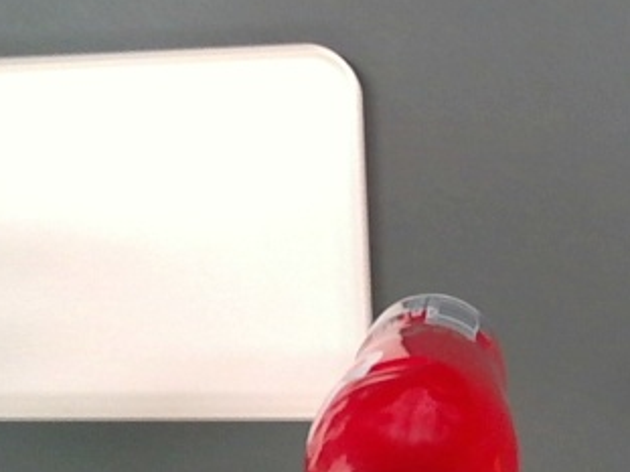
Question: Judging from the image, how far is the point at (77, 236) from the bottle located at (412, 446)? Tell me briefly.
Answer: My estimate is 18.7 in.

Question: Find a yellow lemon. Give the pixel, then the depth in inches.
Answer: I'd need a view that shows the yellow lemon, and this one doesn't.

